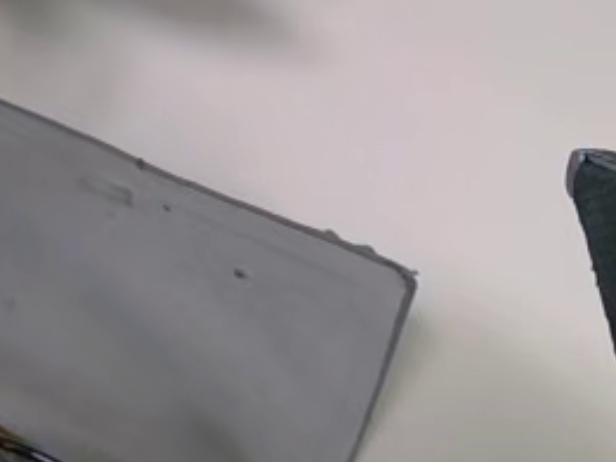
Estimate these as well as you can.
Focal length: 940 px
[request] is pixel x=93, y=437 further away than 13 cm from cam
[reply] yes
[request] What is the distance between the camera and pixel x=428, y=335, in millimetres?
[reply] 231
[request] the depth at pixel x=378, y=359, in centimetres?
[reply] 22.5
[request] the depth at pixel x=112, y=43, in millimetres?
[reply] 311
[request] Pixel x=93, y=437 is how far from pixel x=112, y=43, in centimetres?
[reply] 15.3
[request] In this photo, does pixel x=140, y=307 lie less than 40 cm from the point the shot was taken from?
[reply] yes
